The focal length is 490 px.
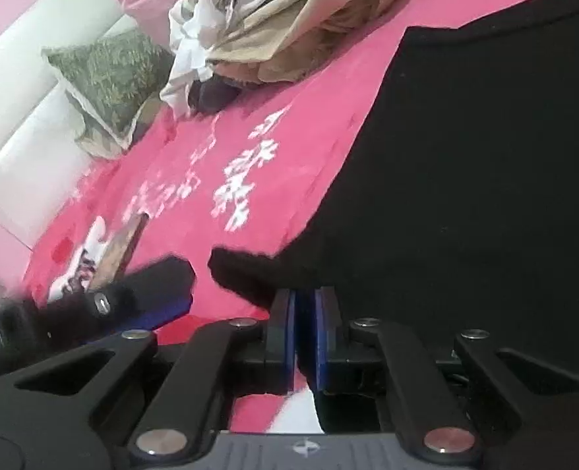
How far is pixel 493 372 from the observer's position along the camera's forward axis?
74mm

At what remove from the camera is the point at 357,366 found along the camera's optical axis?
0.088 m

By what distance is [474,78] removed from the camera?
9.85 inches

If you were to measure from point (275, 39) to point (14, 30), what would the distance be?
0.839 m

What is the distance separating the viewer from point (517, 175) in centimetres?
19.1

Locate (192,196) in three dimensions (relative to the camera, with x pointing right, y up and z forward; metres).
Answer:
(-0.096, 0.037, 0.483)

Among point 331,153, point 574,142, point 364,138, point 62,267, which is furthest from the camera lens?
point 62,267

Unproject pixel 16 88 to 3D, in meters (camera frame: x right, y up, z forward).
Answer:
(-0.625, 0.315, 0.962)

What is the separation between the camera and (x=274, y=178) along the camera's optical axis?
1.218 feet

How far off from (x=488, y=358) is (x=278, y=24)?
471 mm

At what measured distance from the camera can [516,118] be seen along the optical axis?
0.210m

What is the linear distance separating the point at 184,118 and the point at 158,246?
1.161 feet

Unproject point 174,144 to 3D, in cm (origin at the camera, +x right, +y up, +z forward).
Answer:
(-17.2, 13.2, 71.3)

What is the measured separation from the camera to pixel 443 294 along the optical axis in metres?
0.184

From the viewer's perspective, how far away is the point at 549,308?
146 mm

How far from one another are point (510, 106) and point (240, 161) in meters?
0.285

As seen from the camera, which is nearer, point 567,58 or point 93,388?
point 93,388

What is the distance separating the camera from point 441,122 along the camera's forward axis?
9.67 inches

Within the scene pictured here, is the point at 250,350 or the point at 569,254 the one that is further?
the point at 569,254

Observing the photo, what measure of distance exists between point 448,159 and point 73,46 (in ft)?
3.303

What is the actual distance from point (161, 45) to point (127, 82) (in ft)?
0.397

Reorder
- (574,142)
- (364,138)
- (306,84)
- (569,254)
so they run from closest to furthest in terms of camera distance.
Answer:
1. (569,254)
2. (574,142)
3. (364,138)
4. (306,84)

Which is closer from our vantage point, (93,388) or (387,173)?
(93,388)
